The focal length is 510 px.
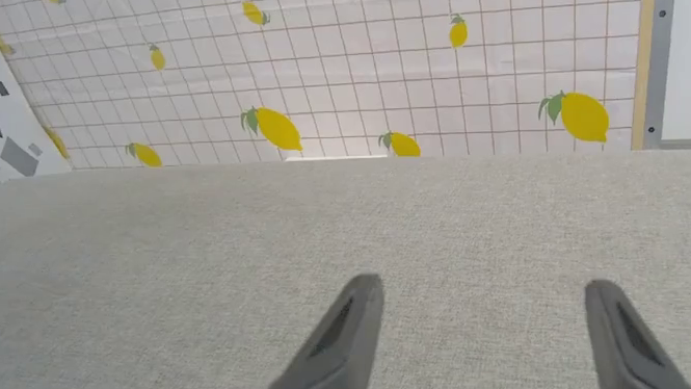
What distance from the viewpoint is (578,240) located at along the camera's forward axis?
0.266 meters

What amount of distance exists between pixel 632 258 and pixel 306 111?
0.845 metres

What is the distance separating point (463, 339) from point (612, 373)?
14.9 cm

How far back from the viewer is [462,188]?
0.355m

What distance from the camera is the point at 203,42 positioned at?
104.6 centimetres

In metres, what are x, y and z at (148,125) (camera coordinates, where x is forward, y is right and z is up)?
(1.201, -0.397, 0.140)

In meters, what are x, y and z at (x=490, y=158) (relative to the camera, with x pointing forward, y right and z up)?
(0.404, 0.117, 0.030)

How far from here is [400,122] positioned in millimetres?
971

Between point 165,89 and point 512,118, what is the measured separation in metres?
0.687

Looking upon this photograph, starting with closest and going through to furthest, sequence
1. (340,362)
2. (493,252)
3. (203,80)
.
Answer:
(340,362) < (493,252) < (203,80)

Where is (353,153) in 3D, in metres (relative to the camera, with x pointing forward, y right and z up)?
(1.040, 0.022, 0.080)

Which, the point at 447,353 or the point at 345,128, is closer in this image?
the point at 447,353

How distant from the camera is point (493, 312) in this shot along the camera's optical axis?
23.1 centimetres

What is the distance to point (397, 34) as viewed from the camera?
89.6 cm

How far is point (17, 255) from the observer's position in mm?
413

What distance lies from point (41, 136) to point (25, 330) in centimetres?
114.6

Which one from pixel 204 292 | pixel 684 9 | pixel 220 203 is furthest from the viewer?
pixel 684 9

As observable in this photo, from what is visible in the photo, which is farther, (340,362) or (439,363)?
(439,363)

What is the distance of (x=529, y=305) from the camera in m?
0.229

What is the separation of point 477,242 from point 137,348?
18.3 centimetres

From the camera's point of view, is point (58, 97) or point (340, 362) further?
point (58, 97)

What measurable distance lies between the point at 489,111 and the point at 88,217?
0.654 metres

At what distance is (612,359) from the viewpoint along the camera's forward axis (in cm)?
7.8
